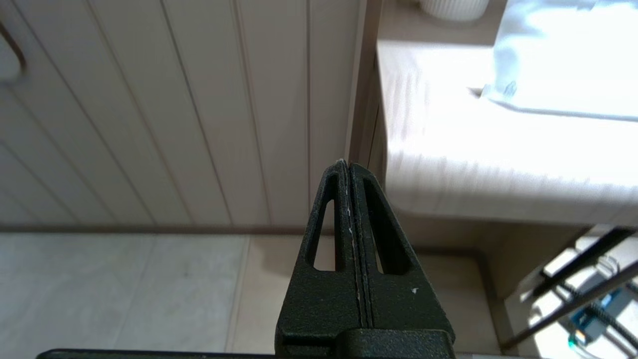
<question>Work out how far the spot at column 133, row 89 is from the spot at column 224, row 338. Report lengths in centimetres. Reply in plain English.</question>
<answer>Between the spot at column 133, row 89 and the spot at column 224, row 338, the distance is 69.1 cm.</answer>
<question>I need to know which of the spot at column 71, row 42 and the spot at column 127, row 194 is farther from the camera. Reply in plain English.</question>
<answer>Of the two, the spot at column 71, row 42 and the spot at column 127, row 194, the farther is the spot at column 127, row 194.</answer>
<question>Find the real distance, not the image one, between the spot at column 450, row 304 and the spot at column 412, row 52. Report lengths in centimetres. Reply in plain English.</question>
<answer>Straight-line distance, the spot at column 450, row 304 to the spot at column 412, row 52: 85.1 cm.</answer>
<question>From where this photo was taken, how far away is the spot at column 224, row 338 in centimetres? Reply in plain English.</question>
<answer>Looking through the camera, the spot at column 224, row 338 is about 91.2 cm away.</answer>
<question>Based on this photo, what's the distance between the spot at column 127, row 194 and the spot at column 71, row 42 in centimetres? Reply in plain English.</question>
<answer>A straight line from the spot at column 127, row 194 to the spot at column 71, row 42 would be 49.8 cm long.</answer>
